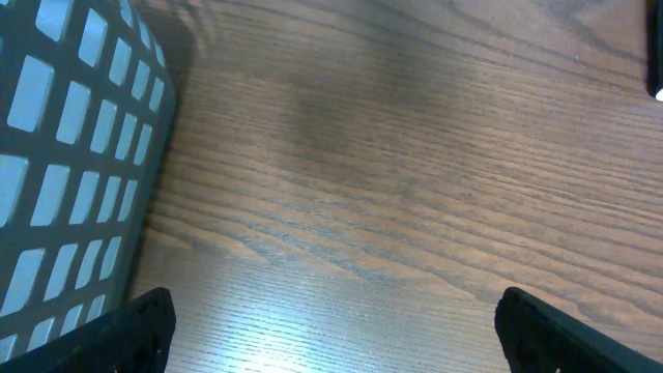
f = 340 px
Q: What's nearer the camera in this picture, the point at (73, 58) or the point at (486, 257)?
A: the point at (73, 58)
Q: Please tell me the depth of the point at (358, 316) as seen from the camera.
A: about 25.4 cm
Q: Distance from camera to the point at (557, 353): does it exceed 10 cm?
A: no
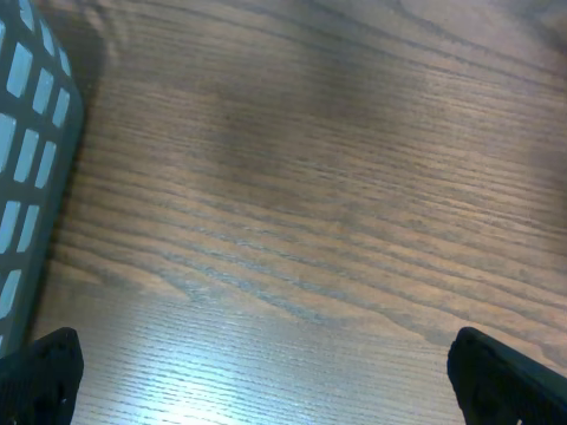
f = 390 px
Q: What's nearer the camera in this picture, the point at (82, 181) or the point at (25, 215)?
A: the point at (25, 215)
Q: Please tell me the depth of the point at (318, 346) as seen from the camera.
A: about 25.6 cm
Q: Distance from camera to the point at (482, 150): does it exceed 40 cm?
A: no
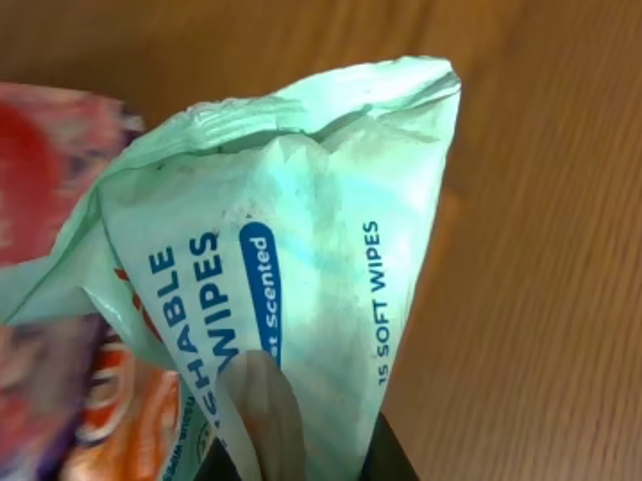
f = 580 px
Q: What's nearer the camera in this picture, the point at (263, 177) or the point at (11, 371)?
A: the point at (263, 177)
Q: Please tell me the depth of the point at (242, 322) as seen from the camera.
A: about 7.5 cm
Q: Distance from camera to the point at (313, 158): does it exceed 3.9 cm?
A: yes
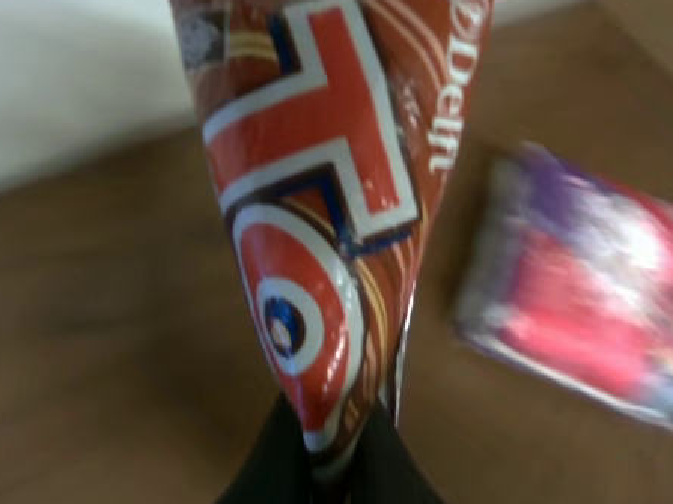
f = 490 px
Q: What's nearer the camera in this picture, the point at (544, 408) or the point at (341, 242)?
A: the point at (341, 242)
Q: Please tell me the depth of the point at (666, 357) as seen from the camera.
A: about 26.1 cm
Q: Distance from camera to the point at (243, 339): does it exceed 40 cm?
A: no
